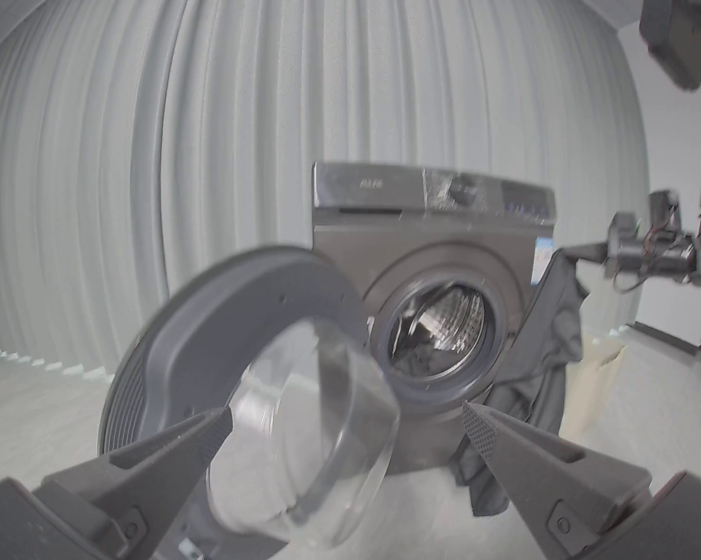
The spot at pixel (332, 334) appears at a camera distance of 34.2 cm.
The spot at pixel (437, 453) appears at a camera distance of 61.7 cm.
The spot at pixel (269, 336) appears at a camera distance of 22.5 cm.
